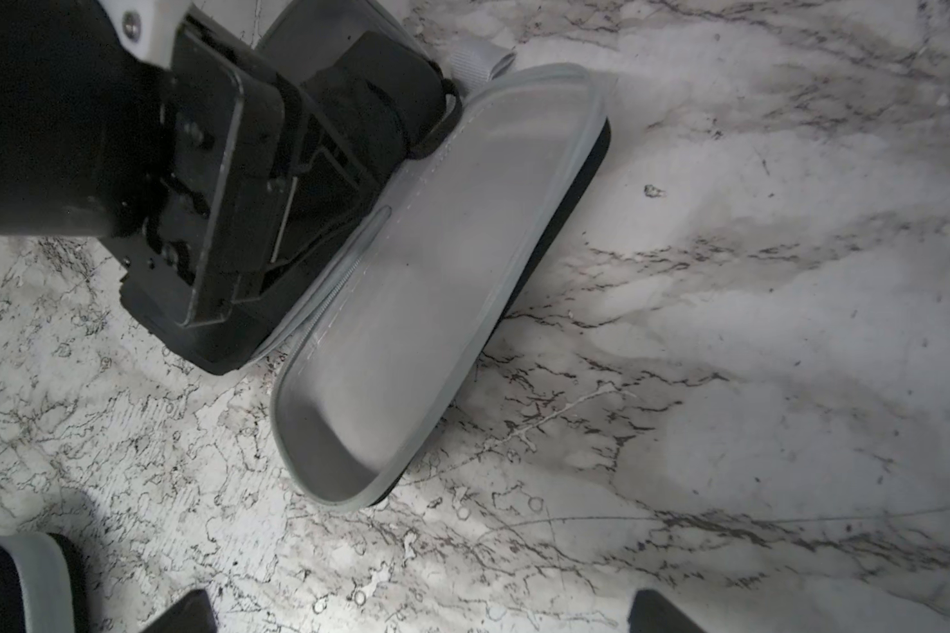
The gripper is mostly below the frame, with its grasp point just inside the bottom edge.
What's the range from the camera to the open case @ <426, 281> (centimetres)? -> roughly 20.2 centimeters
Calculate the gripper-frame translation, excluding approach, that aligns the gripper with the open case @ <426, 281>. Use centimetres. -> left by 0.1 centimeters, up by 3.3 centimeters
